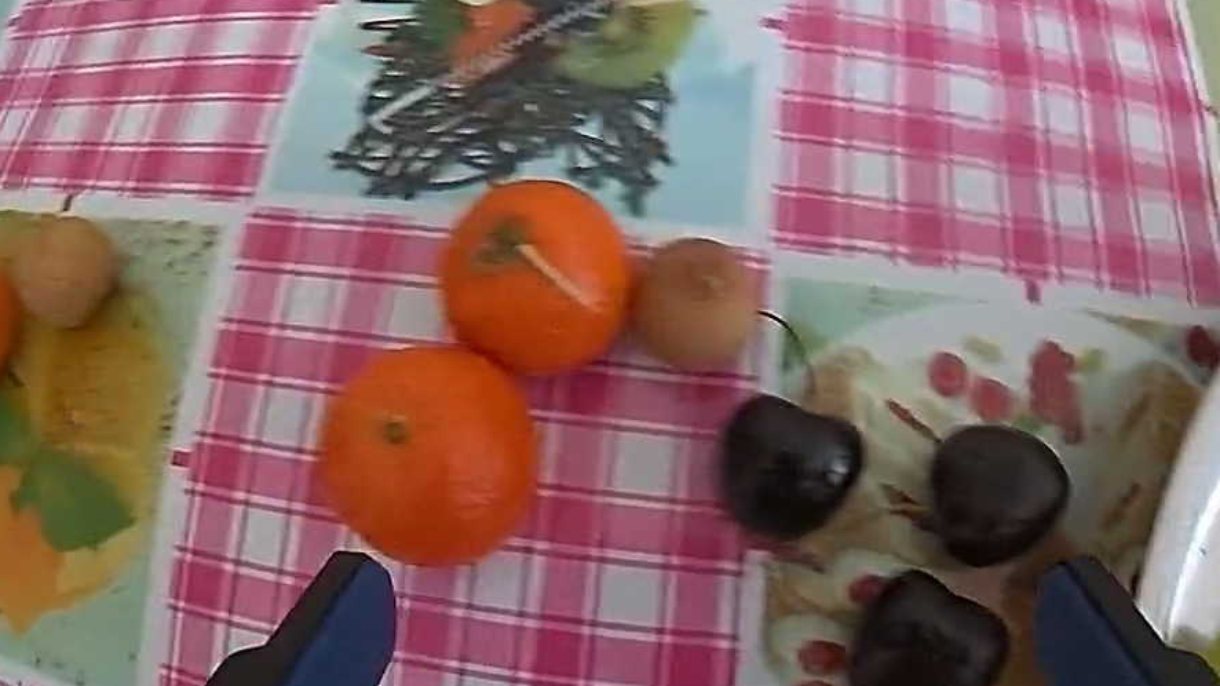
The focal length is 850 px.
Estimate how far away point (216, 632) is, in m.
0.149
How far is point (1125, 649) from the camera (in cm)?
8.5
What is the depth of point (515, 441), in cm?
14.3
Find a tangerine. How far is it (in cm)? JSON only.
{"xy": [426, 463], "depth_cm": 13.3}
